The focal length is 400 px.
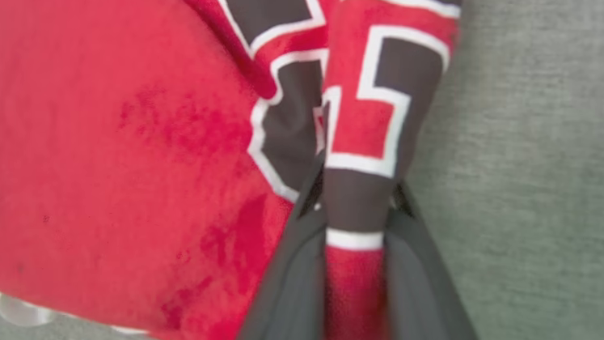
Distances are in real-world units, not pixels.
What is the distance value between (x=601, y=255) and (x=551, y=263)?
13 millimetres

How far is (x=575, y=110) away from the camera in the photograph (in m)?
0.097

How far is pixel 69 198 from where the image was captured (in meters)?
0.129

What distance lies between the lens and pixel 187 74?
11.0cm

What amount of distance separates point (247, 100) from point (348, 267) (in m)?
0.054

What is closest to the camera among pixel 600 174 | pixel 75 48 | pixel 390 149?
pixel 390 149

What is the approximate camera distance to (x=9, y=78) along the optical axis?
0.431 ft

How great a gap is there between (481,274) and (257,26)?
0.299ft

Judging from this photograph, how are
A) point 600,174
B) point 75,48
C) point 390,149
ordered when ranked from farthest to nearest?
point 75,48, point 600,174, point 390,149

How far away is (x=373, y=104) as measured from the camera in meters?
0.071

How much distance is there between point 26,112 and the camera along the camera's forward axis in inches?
5.13

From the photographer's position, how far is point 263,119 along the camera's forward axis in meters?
0.102

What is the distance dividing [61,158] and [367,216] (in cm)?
10.2

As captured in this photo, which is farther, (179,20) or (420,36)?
(179,20)

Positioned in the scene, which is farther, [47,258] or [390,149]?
[47,258]

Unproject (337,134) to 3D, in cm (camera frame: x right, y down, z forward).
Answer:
(0.7, -0.7, 7.3)

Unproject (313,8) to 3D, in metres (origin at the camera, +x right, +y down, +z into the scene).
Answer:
(0.003, -0.040, 0.095)

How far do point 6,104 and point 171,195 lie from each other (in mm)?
66

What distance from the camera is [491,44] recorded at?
10.5cm

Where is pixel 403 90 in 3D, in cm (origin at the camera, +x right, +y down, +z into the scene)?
(1.9, -1.5, 7.1)

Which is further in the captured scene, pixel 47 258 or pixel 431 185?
pixel 47 258

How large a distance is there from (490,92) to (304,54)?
54mm

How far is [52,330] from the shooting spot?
17.7cm
